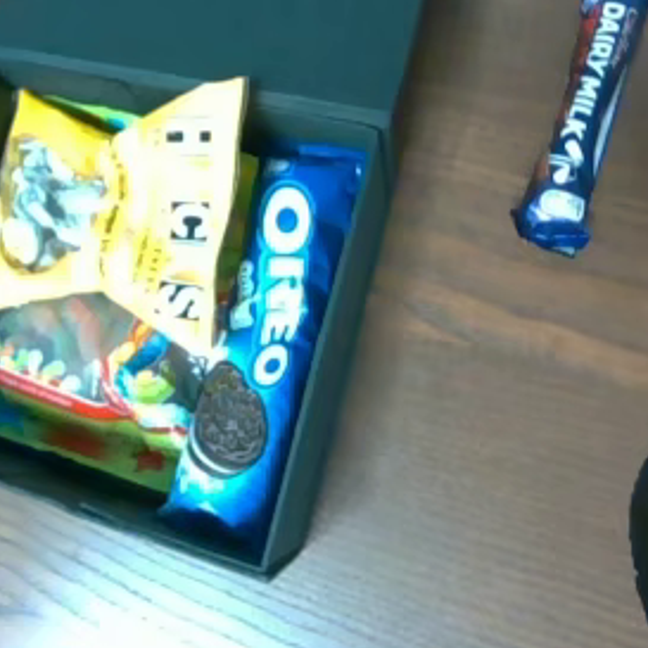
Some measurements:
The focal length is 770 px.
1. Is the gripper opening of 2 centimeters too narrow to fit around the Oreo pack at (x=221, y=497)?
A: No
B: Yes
B: Yes
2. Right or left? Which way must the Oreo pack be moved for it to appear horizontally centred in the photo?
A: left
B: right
B: right
